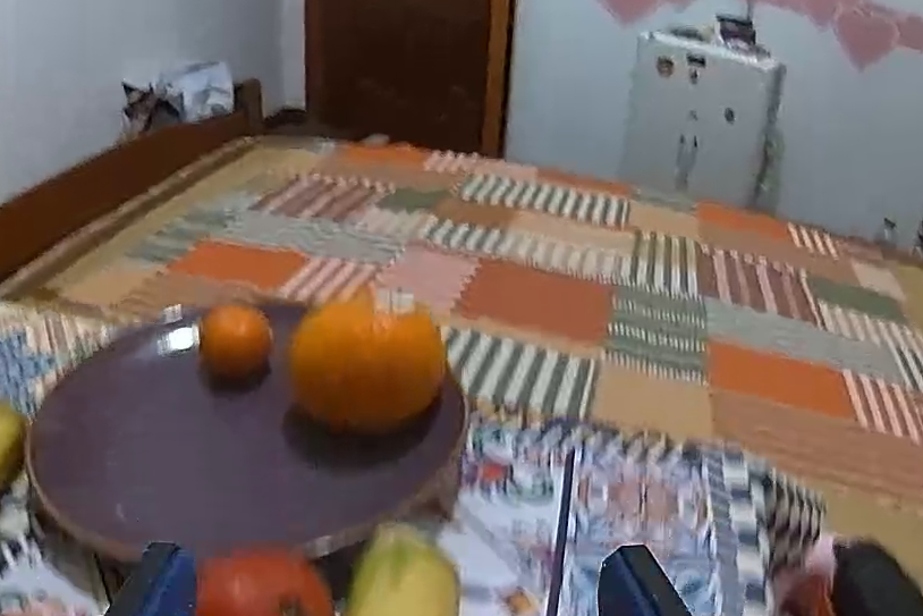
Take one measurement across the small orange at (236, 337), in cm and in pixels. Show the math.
Real size: about 4.1 cm
Edges: (236, 304), (236, 387)
Size in pixels = 387 - 304 = 83 px
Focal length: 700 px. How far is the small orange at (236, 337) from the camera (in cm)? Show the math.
Depth = focal length * real size / size in pixels = 700 * 4.1 / 83 = 34.6 cm
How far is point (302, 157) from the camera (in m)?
1.30
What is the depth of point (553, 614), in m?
0.24
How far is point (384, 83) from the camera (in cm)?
267.4
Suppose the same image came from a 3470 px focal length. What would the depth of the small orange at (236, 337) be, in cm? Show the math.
Depth = focal length * real size / size in pixels = 3470 * 4.1 / 83 = 171.4 cm
